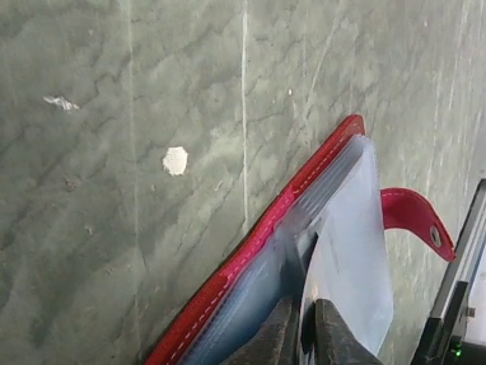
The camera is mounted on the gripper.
Q: As seen from the camera, a string stretched from the red snap strap at (417, 216) to the gripper would run in which direction, left or right?
A: left
Q: Which side of centre would the red snap strap at (417, 216) appear on in a copy of this photo wrongly mirrored left-to-right once, right or left?
A: left
Q: To look directly at the card holder at (351, 248), should a person facing the camera head-on turn left or right?
A: left
